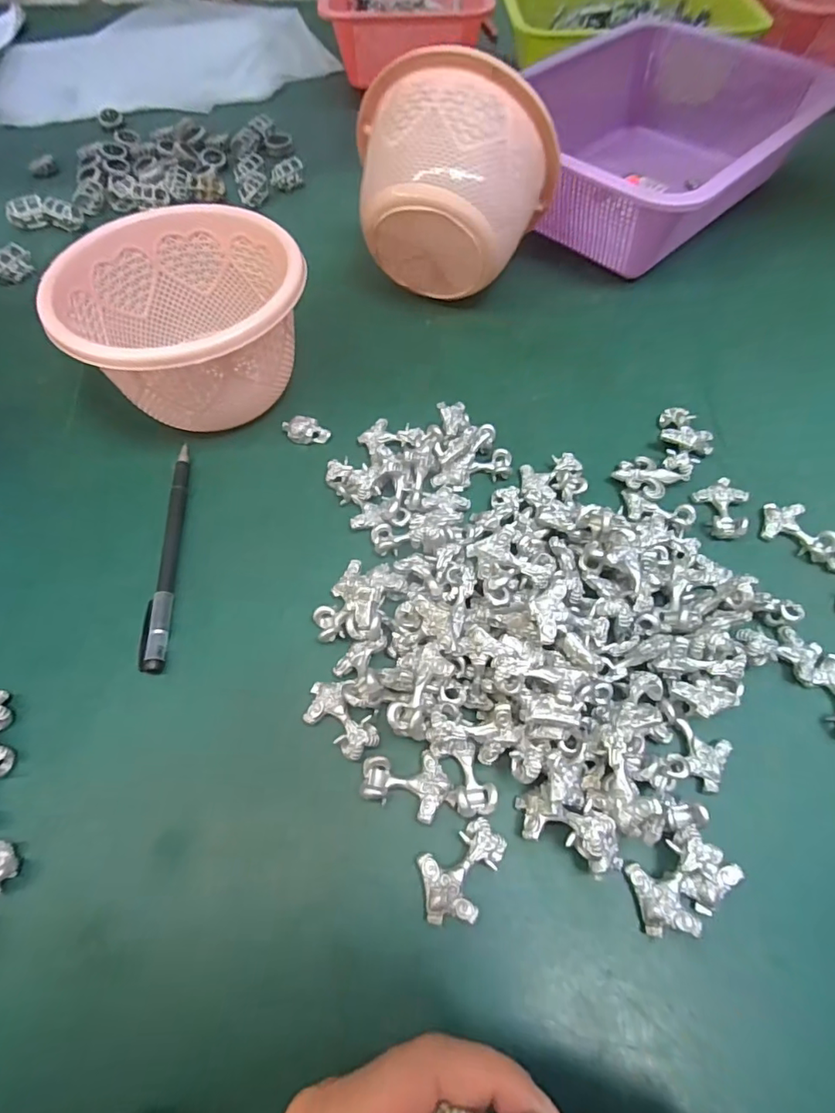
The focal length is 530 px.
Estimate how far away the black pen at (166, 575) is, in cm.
30.8
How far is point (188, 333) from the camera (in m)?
0.31
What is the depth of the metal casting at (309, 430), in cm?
35.3
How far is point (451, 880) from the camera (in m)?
0.22
